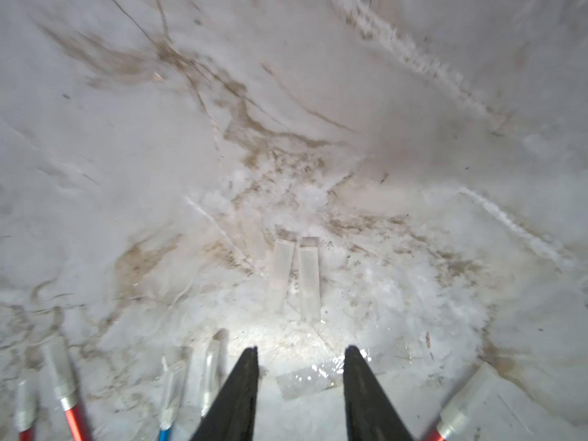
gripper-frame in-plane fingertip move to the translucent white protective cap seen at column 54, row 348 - Left: 0.189 meters / down: 0.092 meters
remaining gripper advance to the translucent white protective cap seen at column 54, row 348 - 0.075 meters
